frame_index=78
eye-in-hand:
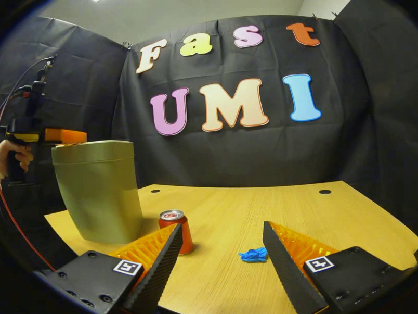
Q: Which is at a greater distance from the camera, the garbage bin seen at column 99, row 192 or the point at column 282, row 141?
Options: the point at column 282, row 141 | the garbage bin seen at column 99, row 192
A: the point at column 282, row 141
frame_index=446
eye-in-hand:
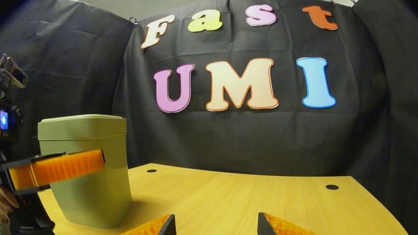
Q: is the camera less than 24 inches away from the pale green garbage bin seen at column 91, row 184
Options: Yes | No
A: Yes
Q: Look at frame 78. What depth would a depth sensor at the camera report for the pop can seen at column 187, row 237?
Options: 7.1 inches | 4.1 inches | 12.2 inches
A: 12.2 inches
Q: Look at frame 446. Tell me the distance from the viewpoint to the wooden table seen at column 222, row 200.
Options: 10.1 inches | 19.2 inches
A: 19.2 inches
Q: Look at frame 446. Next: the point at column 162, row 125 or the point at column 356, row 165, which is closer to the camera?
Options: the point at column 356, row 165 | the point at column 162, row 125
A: the point at column 356, row 165
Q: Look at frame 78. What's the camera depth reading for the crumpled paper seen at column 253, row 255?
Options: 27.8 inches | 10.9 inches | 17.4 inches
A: 10.9 inches
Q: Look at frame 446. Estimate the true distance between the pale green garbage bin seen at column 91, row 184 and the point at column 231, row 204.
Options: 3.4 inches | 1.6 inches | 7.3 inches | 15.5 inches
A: 15.5 inches
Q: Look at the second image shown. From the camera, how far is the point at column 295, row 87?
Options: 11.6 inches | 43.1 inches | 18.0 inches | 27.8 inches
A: 27.8 inches
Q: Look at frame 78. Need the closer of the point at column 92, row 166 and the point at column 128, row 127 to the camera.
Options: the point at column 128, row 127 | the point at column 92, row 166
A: the point at column 92, row 166
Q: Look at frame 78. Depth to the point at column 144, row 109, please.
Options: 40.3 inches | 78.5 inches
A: 40.3 inches
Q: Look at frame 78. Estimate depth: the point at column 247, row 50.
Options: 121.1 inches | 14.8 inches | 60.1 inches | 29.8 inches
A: 29.8 inches
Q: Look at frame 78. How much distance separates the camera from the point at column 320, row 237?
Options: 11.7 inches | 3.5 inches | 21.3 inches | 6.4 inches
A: 11.7 inches
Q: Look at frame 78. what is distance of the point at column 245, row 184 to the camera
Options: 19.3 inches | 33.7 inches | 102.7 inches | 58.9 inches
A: 33.7 inches
